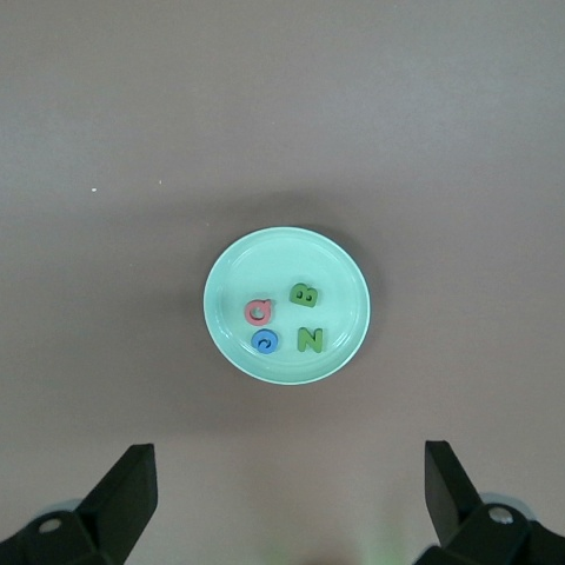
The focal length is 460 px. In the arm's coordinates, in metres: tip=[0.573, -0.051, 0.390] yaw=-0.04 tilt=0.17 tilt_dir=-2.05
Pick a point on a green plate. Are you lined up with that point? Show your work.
Green plate: at (292, 267)
Spot straight below the gripper: (331, 249)
Gap right in the picture ≈ -0.047 m
Gap up in the picture ≈ -0.026 m
Picture right, in the arm's axes = (cos(yaw), sin(yaw)) = (cos(-0.04), sin(-0.04)) = (0.999, -0.040)
Picture up, in the arm's axes = (-sin(yaw), cos(yaw)) = (0.040, 0.999)
Move = gap right · picture right + gap up · picture up = -0.047 · (0.999, -0.040) + (-0.026) · (0.040, 0.999) = (-0.048, -0.024) m
Target = tip + move = (0.573, -0.051) + (-0.048, -0.024) = (0.525, -0.075) m
Length of the move = √((-0.048)² + (-0.024)²) = 0.054 m
Lined up (within 0.02 m)? 0.054 ≥ 0.02, so no
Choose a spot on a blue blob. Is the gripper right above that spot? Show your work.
Blue blob: at (264, 341)
Spot straight below the gripper: (331, 249)
Gap right in the picture ≈ -0.084 m
Gap up in the picture ≈ -0.120 m
Picture right, in the arm's axes = (cos(yaw), sin(yaw)) = (cos(-0.04), sin(-0.04)) = (0.999, -0.040)
Picture up, in the arm's axes = (-sin(yaw), cos(yaw)) = (0.040, 0.999)
Move = gap right · picture right + gap up · picture up = -0.084 · (0.999, -0.040) + (-0.120) · (0.040, 0.999) = (-0.089, -0.117) m
Target = tip + move = (0.573, -0.051) + (-0.089, -0.117) = (0.484, -0.168) m
Length of the move = √((-0.089)² + (-0.117)²) = 0.147 m
Lined up (within 0.02 m)? 0.147 ≥ 0.02, so no
